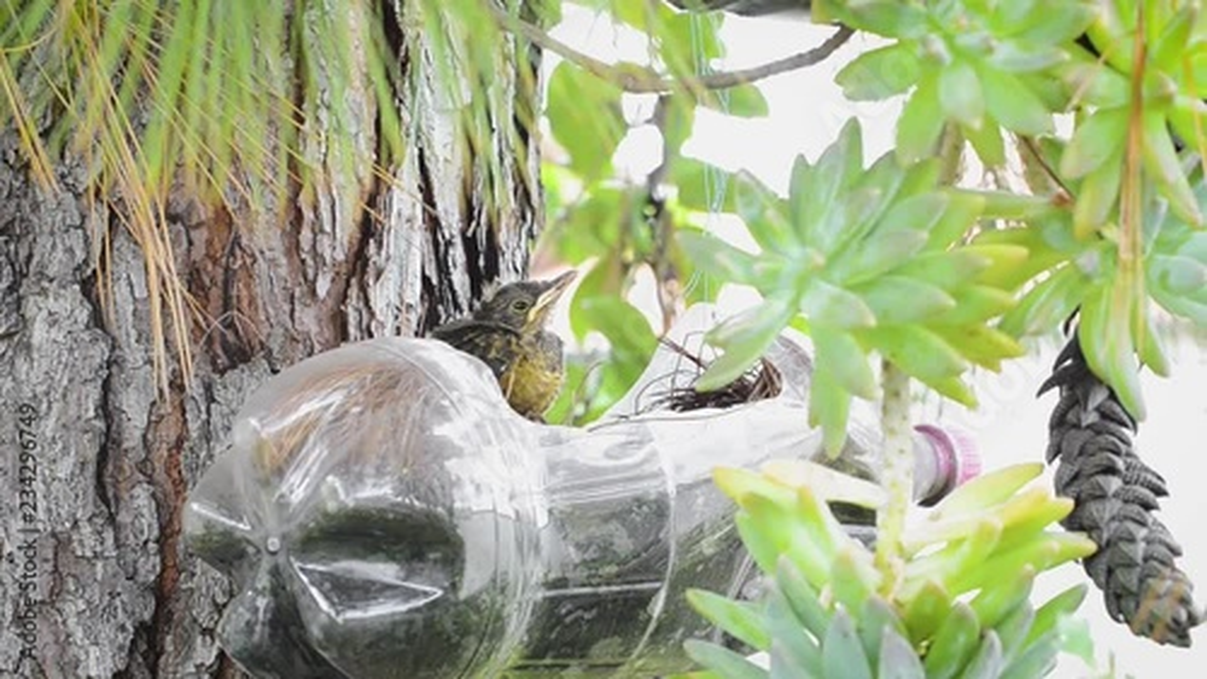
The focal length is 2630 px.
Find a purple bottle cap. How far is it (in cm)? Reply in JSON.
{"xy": [952, 457], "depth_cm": 124.5}
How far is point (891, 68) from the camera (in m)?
0.94
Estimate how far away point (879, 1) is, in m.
0.91
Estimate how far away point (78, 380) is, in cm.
136.2
